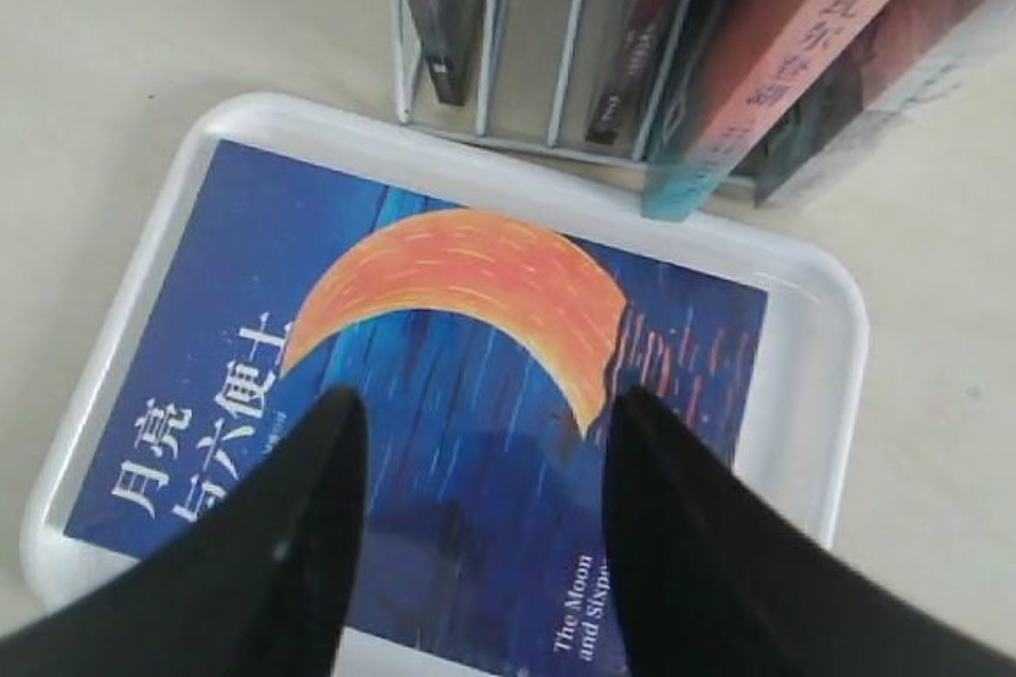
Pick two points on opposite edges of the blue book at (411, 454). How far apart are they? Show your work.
Real size ≈ 14.6 cm
Edges: (355, 626), (490, 213)
Size in the image = √((490 − 355)² + (626 − 213)²) = 435 px
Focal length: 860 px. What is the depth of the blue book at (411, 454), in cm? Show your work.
Distance from the camera = focal length × real size ÷ size in the image = 860 × 14.6 ÷ 435 = 28.9 cm
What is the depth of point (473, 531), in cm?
29.0
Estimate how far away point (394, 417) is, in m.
0.30
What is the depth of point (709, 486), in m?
0.09
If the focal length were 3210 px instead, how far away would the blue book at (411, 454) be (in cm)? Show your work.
Distance from the camera = focal length × real size ÷ size in the image = 3210 × 14.6 ÷ 435 = 107.7 cm
